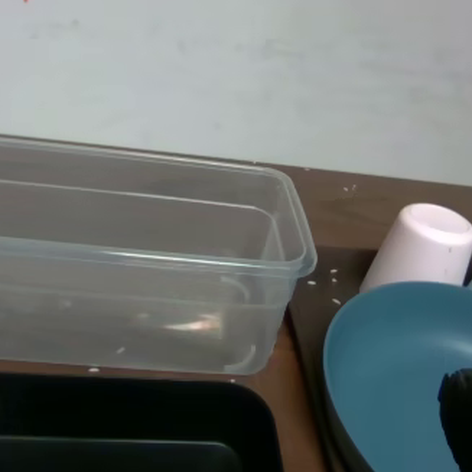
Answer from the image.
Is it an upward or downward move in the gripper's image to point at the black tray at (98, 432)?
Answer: down
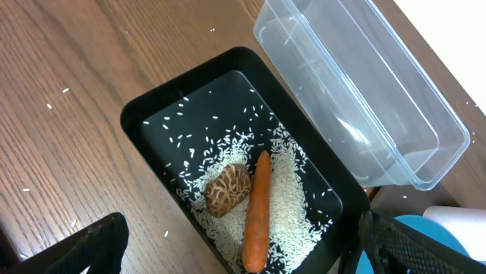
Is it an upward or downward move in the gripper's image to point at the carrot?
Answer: down
